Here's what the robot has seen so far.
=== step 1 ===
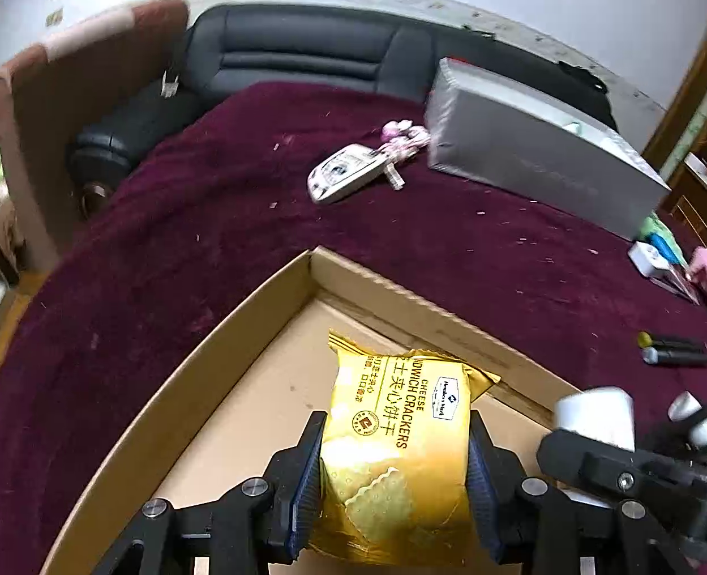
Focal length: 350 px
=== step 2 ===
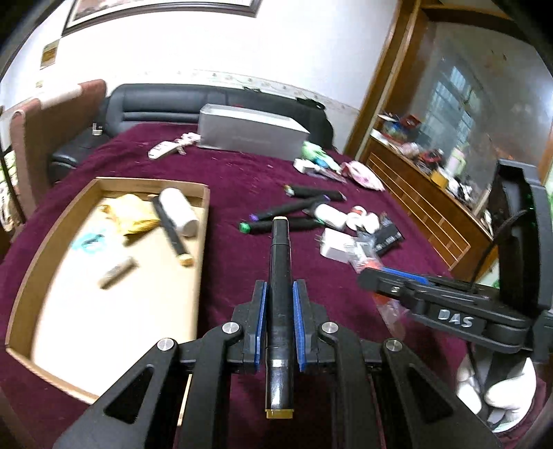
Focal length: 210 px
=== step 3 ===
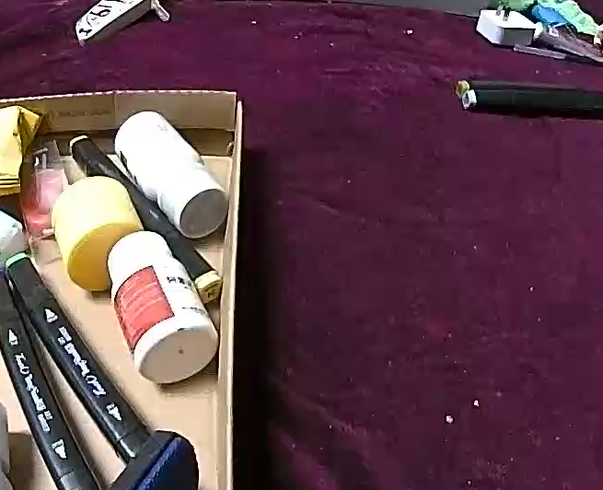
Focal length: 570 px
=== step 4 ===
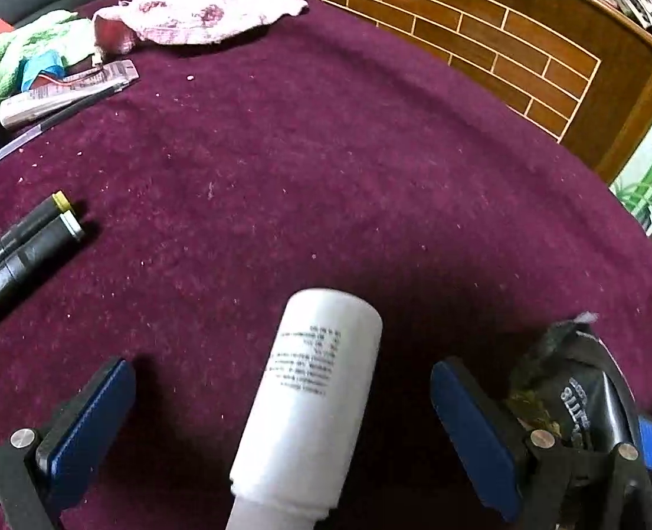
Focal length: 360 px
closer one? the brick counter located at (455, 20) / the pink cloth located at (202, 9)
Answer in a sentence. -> Comparing the brick counter located at (455, 20) and the pink cloth located at (202, 9), the smaller distance from the camera belongs to the pink cloth.
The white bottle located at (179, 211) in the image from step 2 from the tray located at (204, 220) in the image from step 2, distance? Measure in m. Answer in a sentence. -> As the crow flies, the white bottle located at (179, 211) in the image from step 2 to the tray located at (204, 220) in the image from step 2 is 0.038 meters.
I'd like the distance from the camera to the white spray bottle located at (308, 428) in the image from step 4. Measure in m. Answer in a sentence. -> The distance between the lens and the white spray bottle located at (308, 428) in the image from step 4 is 0.074 meters.
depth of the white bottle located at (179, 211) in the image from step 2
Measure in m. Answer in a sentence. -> The depth of the white bottle located at (179, 211) in the image from step 2 is 0.254 meters.
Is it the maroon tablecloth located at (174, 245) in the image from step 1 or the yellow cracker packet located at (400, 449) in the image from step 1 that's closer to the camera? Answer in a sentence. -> Between the yellow cracker packet located at (400, 449) in the image from step 1 and the maroon tablecloth located at (174, 245) in the image from step 1, the nearer to the camera turns out to be the yellow cracker packet.
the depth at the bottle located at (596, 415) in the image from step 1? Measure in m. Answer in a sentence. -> Seen from the camera, the bottle located at (596, 415) in the image from step 1 lies at a depth of 0.111 meters.
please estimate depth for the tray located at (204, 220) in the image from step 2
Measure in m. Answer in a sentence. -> From where the picture was taken, the tray located at (204, 220) in the image from step 2 is about 0.253 meters away.
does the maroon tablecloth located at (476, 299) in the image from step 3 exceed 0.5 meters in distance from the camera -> No.
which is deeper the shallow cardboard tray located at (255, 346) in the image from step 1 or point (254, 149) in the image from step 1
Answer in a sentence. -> Seen from the camera, of the shallow cardboard tray located at (255, 346) in the image from step 1 and point (254, 149) in the image from step 1 the further one is point (254, 149) in the image from step 1.
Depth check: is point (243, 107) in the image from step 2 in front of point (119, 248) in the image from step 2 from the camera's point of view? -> No.
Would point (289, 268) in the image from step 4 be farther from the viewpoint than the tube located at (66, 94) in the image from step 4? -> No.
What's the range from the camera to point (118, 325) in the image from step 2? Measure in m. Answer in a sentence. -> Looking through the camera, point (118, 325) in the image from step 2 is about 0.147 meters away.
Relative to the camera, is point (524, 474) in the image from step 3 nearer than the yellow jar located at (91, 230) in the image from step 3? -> Yes.
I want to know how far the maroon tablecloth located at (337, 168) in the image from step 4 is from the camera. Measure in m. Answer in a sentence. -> The distance from the camera to the maroon tablecloth located at (337, 168) in the image from step 4 is 0.161 meters.
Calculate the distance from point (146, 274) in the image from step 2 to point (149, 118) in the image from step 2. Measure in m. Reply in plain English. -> Straight-line distance, point (146, 274) in the image from step 2 to point (149, 118) in the image from step 2: 1.438 meters.
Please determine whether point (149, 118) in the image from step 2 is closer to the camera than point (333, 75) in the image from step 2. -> Yes.
